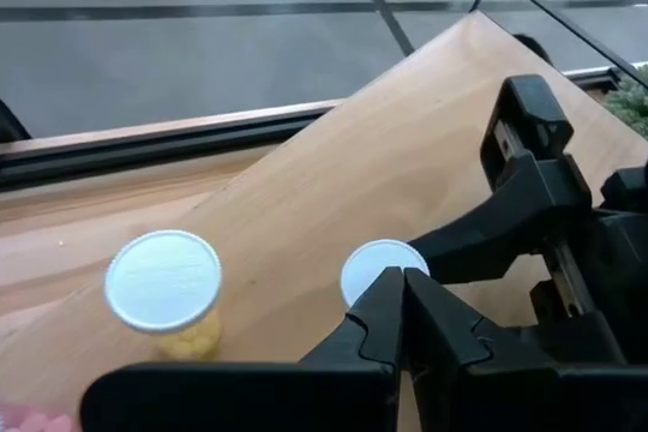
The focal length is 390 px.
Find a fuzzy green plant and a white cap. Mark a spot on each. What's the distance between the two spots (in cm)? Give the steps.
Fuzzy green plant: at (630, 102), depth ≈ 43.7 cm
White cap: at (163, 271), depth ≈ 9.8 cm
Offset in the image plane ≈ 37.5 cm
Depth offset = 43.7 − 9.8 = 33.9 cm
Total distance = √(offset in the image plane² + depth offset²) = √(37.5² + 33.9²) = 50.6 cm
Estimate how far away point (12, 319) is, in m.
0.259
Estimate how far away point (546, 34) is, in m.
2.292
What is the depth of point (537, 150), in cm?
16.4
